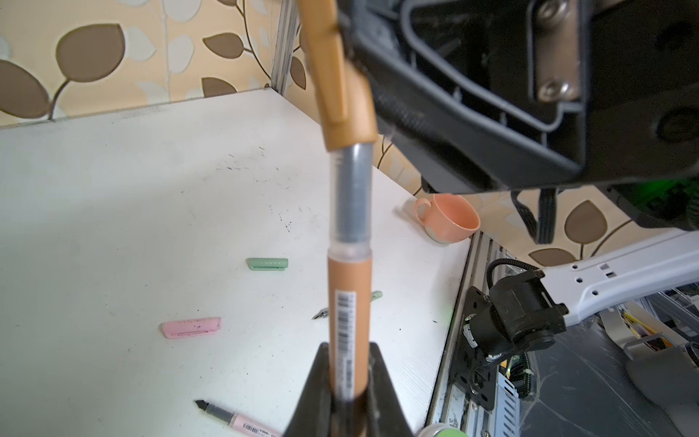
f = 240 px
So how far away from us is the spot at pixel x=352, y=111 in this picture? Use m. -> The depth is 0.054 meters.
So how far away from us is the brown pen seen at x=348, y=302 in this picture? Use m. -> The depth is 0.063 meters.
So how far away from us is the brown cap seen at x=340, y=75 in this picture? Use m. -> The depth is 0.052 meters.
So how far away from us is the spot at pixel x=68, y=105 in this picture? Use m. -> The depth is 0.423 meters.
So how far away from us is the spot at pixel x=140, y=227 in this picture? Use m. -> The depth is 0.340 meters.
